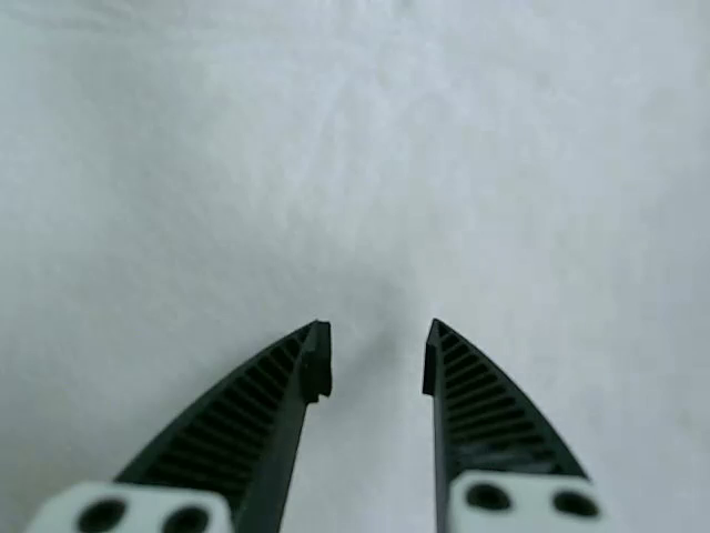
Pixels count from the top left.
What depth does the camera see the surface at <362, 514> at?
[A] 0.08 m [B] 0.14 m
B
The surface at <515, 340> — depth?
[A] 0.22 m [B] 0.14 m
B
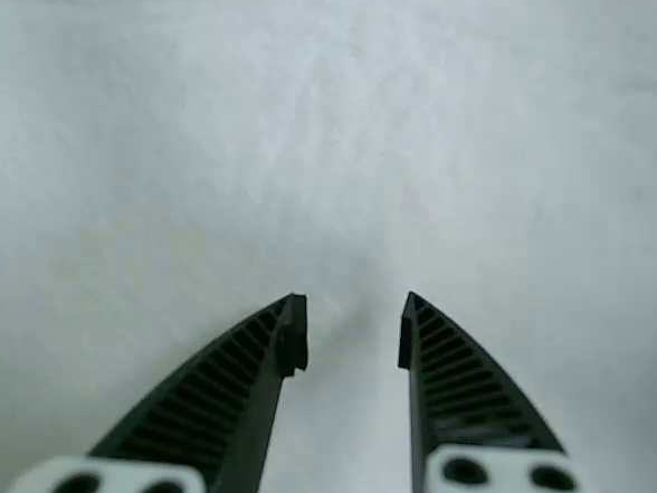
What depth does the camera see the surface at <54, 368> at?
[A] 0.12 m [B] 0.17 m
B
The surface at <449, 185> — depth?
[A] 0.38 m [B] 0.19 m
B
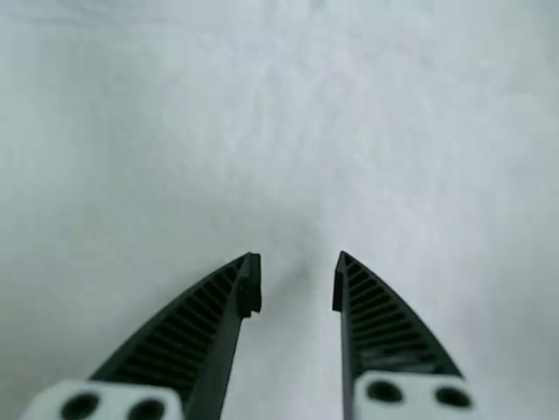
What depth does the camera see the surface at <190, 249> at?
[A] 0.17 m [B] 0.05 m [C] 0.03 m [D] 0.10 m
A
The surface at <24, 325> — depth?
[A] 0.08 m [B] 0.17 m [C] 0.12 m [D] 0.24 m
B
